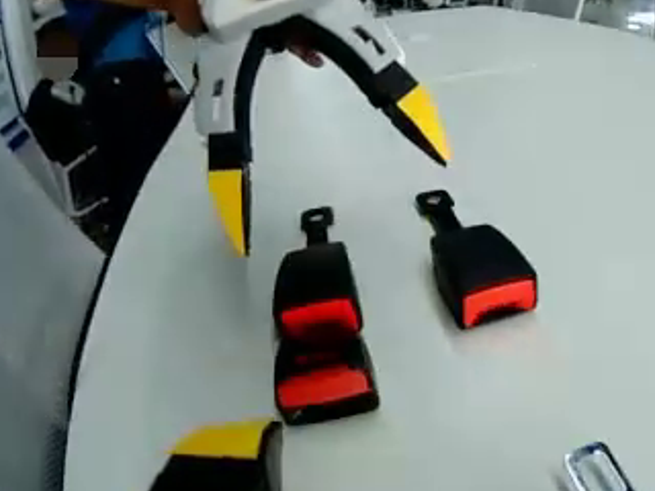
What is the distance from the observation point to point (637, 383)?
0.563 feet

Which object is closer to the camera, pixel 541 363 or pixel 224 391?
pixel 541 363

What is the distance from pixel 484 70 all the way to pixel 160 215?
56.8 cm

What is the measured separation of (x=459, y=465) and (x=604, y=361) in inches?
3.88

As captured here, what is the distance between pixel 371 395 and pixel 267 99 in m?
0.657

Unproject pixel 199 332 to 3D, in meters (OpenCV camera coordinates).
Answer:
(-0.092, 0.059, 0.291)

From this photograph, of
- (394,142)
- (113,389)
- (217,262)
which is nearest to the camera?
(113,389)

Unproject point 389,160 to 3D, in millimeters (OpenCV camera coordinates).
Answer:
(63, -88, 437)

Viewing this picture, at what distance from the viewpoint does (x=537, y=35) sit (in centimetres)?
89.8

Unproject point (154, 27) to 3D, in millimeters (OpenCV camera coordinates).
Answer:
(-536, -590, 1053)

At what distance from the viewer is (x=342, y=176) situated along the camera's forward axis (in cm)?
42.8

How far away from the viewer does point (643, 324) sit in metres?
0.199

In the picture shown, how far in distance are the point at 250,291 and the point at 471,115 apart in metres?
0.355

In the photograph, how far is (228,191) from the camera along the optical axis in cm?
24.6

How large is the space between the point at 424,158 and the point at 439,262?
0.200 meters

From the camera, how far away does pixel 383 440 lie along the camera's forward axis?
0.195 meters

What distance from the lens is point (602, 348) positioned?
19.6 centimetres

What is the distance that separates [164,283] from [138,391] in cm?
11.1

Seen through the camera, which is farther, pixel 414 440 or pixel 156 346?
pixel 156 346

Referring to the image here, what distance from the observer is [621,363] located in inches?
7.27

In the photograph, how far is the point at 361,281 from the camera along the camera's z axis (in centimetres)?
29.4

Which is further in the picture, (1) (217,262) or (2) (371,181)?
(2) (371,181)

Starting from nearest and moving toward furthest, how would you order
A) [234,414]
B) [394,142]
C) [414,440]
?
[414,440], [234,414], [394,142]
